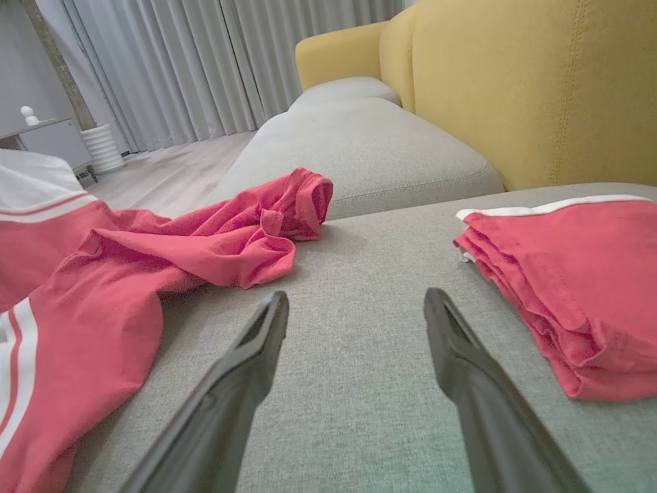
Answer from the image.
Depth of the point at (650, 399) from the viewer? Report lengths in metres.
0.137
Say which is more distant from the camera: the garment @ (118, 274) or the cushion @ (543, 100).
cushion
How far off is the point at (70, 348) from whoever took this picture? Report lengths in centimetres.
20.7
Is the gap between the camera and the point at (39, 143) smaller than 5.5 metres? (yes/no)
yes
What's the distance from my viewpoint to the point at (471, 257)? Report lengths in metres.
0.236
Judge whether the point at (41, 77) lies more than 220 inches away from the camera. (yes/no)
no
